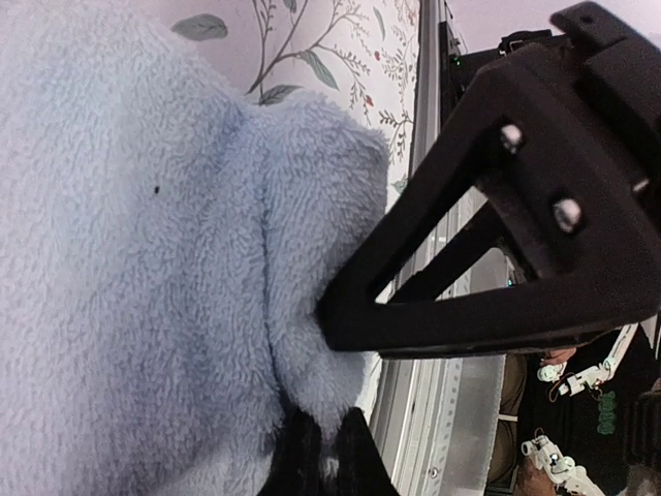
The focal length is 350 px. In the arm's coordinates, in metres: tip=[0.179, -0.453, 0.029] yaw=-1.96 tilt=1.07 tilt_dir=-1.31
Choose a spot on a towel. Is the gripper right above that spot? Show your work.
Towel: at (180, 217)
Going straight down, the gripper lands at: (297, 412)
Offset right in the picture ≈ -0.040 m
Offset up in the picture ≈ 0.056 m
Picture right, in the arm's axes = (cos(yaw), sin(yaw)) = (cos(-1.96), sin(-1.96)) = (-0.379, -0.925)
Picture up, in the arm's axes = (-sin(yaw), cos(yaw)) = (0.925, -0.379)
Move = offset right × picture right + offset up × picture up = -0.040 × (-0.379, -0.925) + 0.056 × (0.925, -0.379) = (0.067, 0.016) m
Goal = tip + move = (0.179, -0.453) + (0.067, 0.016) = (0.246, -0.437) m
Length of the move = √(0.067² + 0.016²) = 0.069 m
Lined up (within 0.02 m)? 0.069 ≥ 0.02, so no
